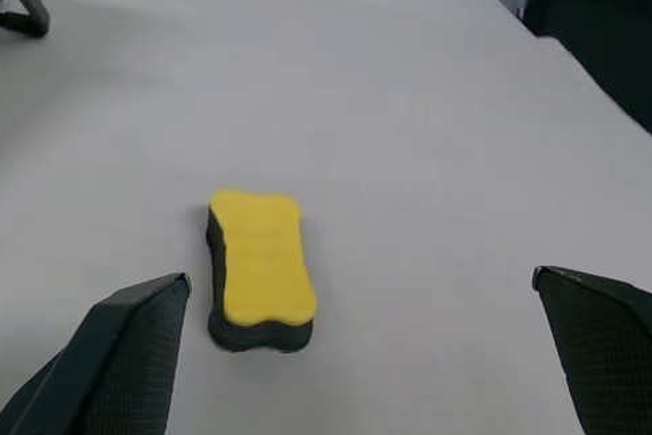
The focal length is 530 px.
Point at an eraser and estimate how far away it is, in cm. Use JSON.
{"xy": [264, 298], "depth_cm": 17.3}
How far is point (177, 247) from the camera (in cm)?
19.9
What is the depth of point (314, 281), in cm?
20.3
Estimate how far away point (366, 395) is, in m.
0.17
